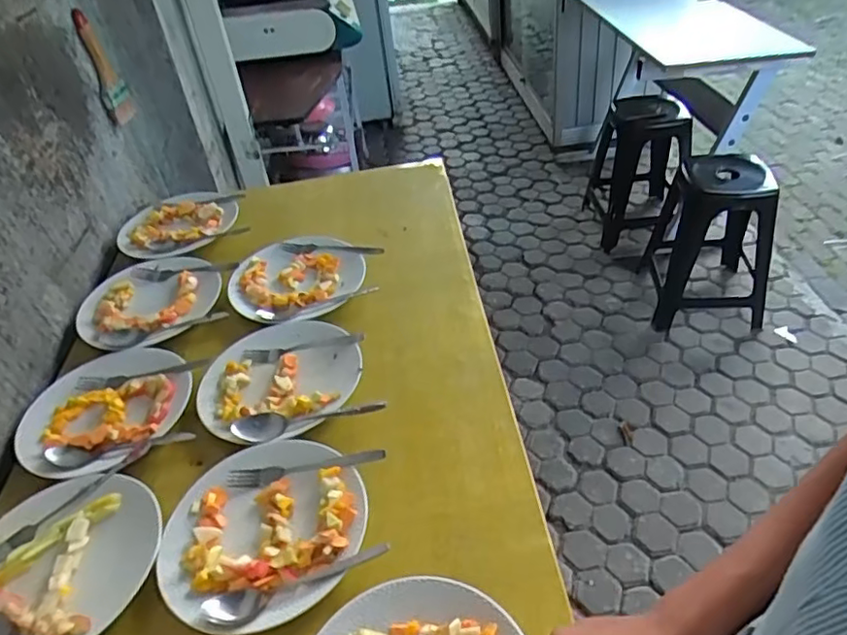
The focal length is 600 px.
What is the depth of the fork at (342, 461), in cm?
65.2
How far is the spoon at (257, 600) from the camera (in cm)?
54.6
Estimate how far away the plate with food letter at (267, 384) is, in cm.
75.9
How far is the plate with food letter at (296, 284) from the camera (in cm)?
91.5
